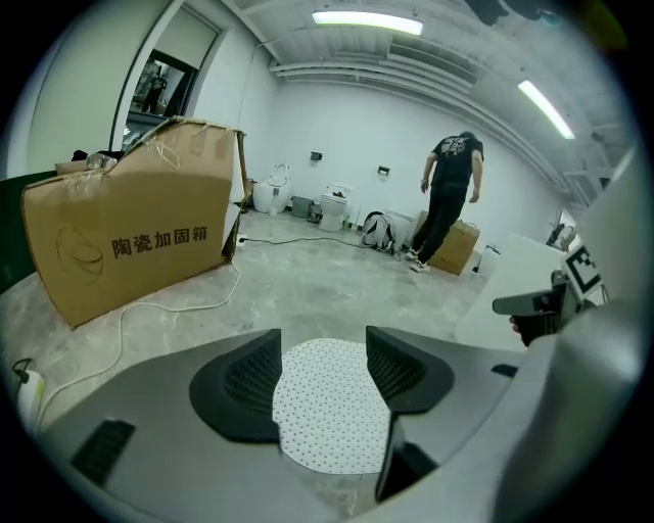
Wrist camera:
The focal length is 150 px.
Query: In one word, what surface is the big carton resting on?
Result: Floor
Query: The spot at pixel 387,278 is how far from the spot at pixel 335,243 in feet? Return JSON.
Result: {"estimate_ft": 2.2}
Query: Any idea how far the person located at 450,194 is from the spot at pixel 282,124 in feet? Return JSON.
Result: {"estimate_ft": 9.3}
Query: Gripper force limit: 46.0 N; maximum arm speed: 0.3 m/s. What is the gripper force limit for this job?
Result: 46.0 N
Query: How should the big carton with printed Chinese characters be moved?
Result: Slowly, with support from underneath.
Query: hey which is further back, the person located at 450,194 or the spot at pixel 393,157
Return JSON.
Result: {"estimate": "spot at pixel 393,157"}
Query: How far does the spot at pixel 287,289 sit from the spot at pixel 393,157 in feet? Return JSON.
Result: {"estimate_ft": 8.4}
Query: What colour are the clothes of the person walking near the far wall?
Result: The person's clothes are black.
